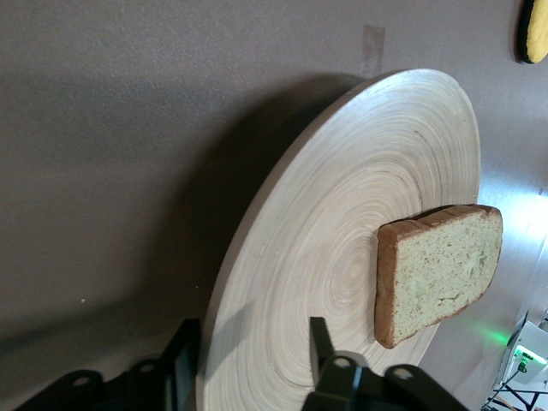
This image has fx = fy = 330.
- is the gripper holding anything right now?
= no, nothing
- Now find how far the plate at [342, 205] is from the bread at [441, 269]. [meters] Digits only.
= 0.135
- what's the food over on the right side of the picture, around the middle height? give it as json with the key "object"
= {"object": "bread"}
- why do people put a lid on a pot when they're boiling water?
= it keeps the heat in so the water boils faster.
- Depth reading at the plate at [342, 205]? [meters] Digits only.
= 0.221
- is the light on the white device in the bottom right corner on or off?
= it's on and glowing green.
